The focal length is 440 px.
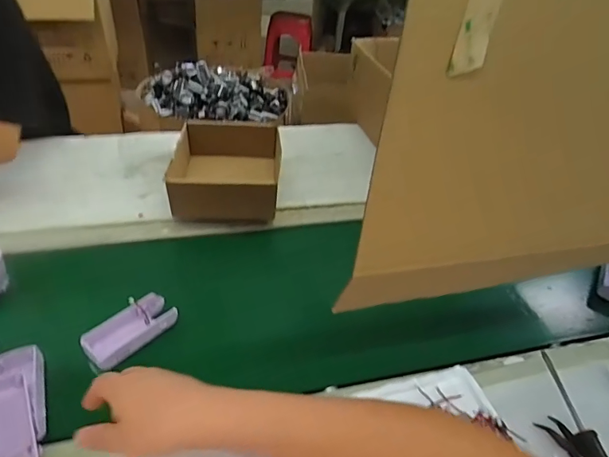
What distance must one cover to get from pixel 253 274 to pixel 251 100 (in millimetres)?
998

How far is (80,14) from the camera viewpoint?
1.776m

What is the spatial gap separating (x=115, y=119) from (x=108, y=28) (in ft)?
1.285

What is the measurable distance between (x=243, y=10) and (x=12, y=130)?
2143 mm

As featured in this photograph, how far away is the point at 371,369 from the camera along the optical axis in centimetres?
76.6

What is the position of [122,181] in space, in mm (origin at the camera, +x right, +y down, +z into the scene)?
(-318, -82, 780)

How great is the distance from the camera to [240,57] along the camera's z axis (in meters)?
2.731

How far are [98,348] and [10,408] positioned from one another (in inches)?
4.06

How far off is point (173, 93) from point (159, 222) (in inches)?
40.46

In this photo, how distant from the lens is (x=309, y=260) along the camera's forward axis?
0.777 m

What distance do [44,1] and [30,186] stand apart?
146.8 centimetres

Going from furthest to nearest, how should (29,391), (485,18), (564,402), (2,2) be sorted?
(2,2) > (564,402) > (29,391) > (485,18)

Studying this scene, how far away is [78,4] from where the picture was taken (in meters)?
1.758

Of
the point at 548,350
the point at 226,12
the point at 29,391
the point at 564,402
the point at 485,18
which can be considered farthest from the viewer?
the point at 226,12

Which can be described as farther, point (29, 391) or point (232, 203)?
point (232, 203)

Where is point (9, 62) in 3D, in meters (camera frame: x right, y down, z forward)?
(-0.489, -0.274, 0.751)

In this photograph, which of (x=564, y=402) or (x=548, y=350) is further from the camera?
(x=548, y=350)

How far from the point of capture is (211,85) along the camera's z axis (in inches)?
63.45

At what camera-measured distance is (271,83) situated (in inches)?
68.67

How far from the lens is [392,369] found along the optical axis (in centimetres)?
75.2

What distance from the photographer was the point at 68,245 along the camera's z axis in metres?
0.649

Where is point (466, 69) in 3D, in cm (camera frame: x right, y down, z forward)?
(9.6, -9.4, 26.6)

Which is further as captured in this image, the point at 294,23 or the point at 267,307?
the point at 294,23
